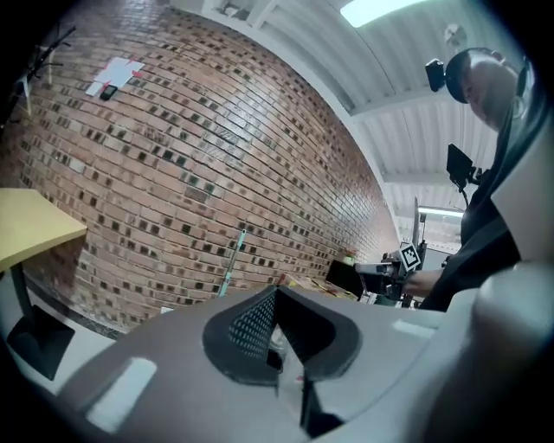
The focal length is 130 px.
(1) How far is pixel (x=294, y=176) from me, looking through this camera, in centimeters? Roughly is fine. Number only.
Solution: 91
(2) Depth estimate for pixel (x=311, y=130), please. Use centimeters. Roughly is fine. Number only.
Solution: 94
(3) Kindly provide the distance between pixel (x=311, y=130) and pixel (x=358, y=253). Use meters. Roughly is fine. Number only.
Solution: 1.70
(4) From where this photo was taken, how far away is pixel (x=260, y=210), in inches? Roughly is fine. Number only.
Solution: 31
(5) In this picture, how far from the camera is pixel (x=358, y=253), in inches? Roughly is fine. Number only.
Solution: 67
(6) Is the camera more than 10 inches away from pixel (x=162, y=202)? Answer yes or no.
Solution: yes
